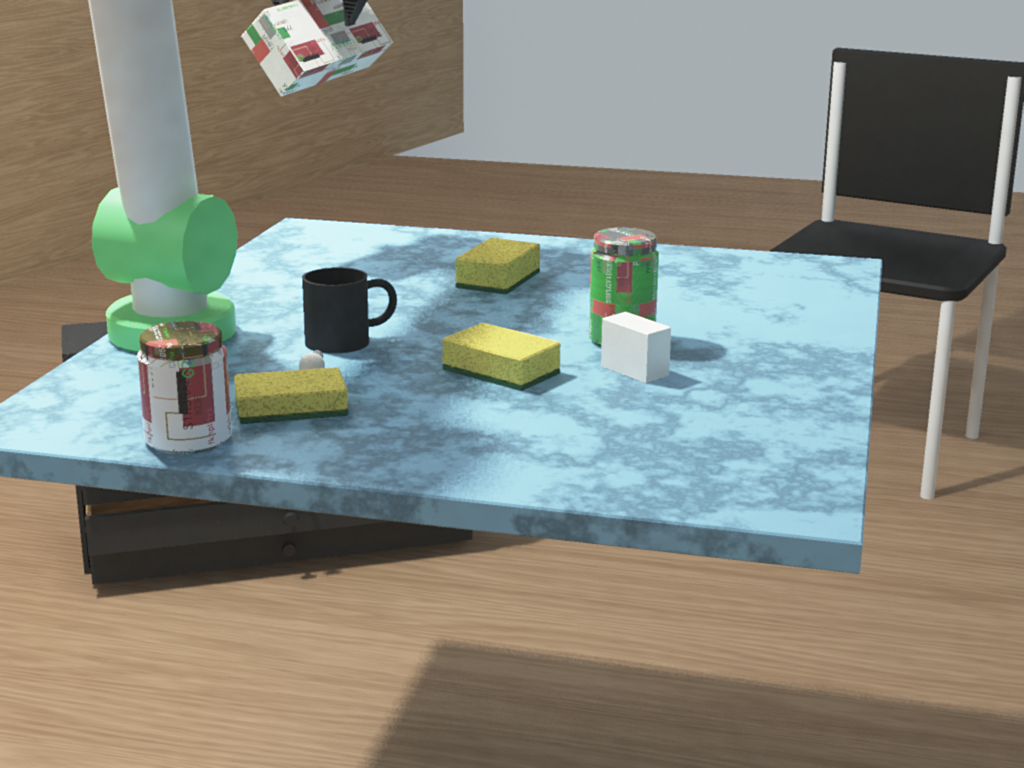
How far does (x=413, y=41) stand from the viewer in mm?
6324

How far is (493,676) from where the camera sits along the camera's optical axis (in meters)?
2.545

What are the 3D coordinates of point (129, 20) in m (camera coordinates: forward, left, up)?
(1.580, 0.393, 0.373)

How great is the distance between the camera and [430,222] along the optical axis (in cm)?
532.3

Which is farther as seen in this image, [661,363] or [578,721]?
[578,721]

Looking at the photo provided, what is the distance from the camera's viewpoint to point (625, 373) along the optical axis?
165.1cm

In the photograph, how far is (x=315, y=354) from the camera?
1629 millimetres

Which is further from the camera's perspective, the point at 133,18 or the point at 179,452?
the point at 133,18

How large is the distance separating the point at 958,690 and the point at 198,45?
3.609m

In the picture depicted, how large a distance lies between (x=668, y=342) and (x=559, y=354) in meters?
0.117

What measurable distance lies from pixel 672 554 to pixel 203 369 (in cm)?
169.2

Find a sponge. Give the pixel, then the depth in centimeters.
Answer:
(290, 395), 151.7 centimeters

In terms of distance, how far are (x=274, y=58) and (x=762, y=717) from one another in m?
1.272

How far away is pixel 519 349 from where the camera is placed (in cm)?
162.1

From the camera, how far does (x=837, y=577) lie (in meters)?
2.881

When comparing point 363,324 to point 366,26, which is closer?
point 363,324

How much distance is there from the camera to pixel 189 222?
1.665 metres

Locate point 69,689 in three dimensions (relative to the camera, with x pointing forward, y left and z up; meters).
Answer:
(2.500, 0.719, -0.496)
